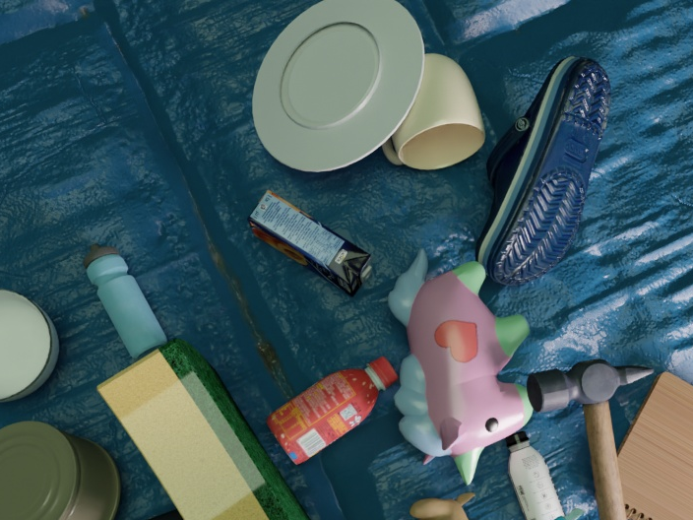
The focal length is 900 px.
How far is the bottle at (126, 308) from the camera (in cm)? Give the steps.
Opposite edges: (93, 245), (150, 351)
Real size across the line of sight ≈ 12.6 cm
Size in the image = √((150 - 93)² + (351 - 245)²) = 120 px
Depth = focal length · real size / size in the image = 900 · 12.6 / 120 = 94.5 cm
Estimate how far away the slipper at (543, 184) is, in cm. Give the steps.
Opposite edges: (571, 56), (507, 285)
Real size across the line of sight ≈ 25.6 cm
Size in the image = √((571 - 507)² + (285 - 56)²) = 238 px
Depth = focal length · real size / size in the image = 900 · 25.6 / 238 = 96.8 cm
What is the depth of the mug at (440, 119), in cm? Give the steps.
Opposite edges: (447, 56), (396, 165)
Real size across the line of sight ≈ 12.9 cm
Size in the image = √((447 - 396)² + (165 - 56)²) = 120 px
Depth = focal length · real size / size in the image = 900 · 12.9 / 120 = 96.8 cm
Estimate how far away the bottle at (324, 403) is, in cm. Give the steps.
Opposite edges: (278, 442), (392, 365)
Real size across the line of sight ≈ 14.2 cm
Size in the image = √((392 - 278)² + (442 - 365)²) = 138 px
Depth = focal length · real size / size in the image = 900 · 14.2 / 138 = 92.6 cm
